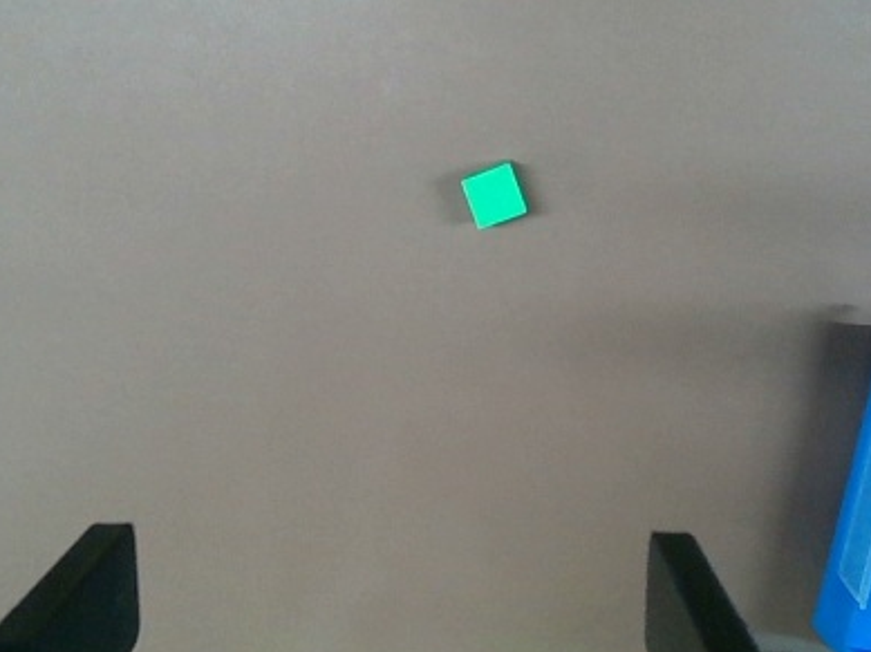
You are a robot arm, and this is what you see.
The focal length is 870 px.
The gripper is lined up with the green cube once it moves 4 centimeters to the right and 7 centimeters up.
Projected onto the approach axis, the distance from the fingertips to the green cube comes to 44 centimeters.
